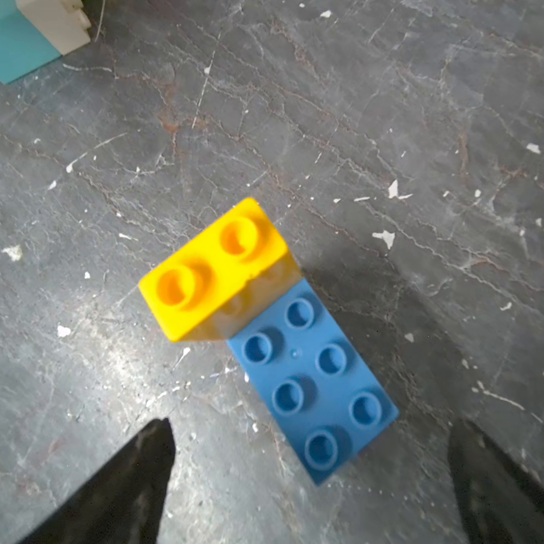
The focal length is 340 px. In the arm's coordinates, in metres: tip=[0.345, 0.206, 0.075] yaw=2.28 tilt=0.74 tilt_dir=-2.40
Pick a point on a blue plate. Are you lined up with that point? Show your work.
Blue plate: at (315, 383)
Where the gripper would land if lowered straight down: (317, 432)
Gap right in the picture ≈ 0.000 m
Gap up in the picture ≈ 0.012 m
Picture right, in the arm's axes = (cos(yaw), sin(yaw)) = (cos(2.28), sin(2.28)) = (-0.651, 0.759)
Picture up, in the arm's axes = (-sin(yaw), cos(yaw)) = (-0.759, -0.651)
Move = gap right * picture right + gap up * picture up = 0.000 * (-0.651, 0.759) + 0.012 * (-0.759, -0.651) = (-0.009, -0.008) m
New position = tip + move = (0.345, 0.206) + (-0.009, -0.008) = (0.336, 0.198) m
Length of the move = sqrt((-0.009)^2 + (-0.008)^2) = 0.012 m
Lined up (within 0.02 m)? 0.012 < 0.02, so yes
